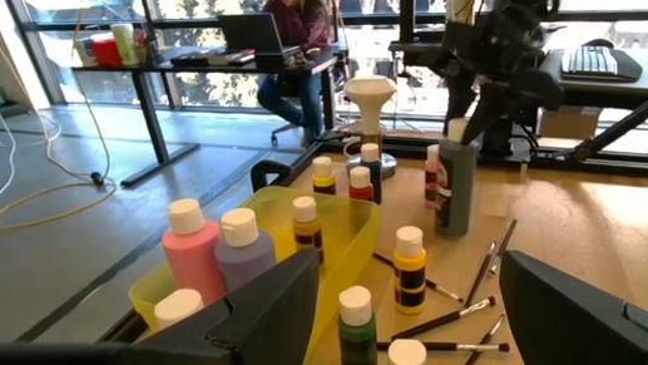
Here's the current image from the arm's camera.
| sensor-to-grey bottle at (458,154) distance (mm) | 507 |
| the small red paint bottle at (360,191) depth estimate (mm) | 566 |
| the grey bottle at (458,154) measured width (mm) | 45 |
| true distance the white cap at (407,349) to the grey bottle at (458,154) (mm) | 283 |
